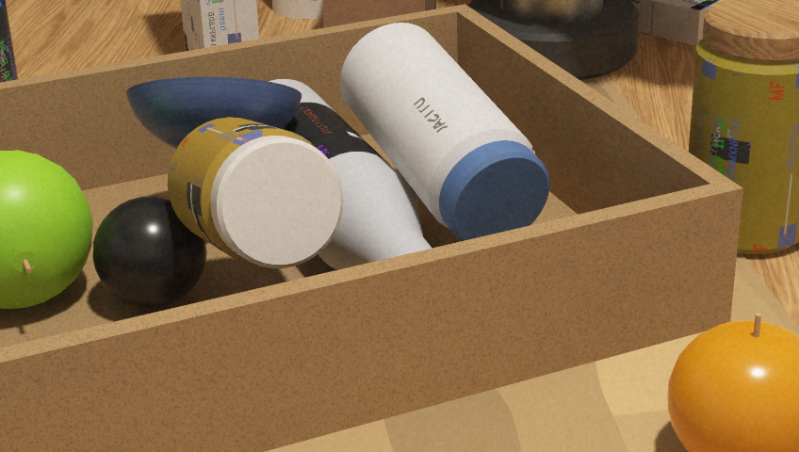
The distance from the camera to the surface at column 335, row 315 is 0.60 m.
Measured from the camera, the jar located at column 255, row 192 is 0.62 m away.
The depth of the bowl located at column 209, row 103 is 0.72 m.
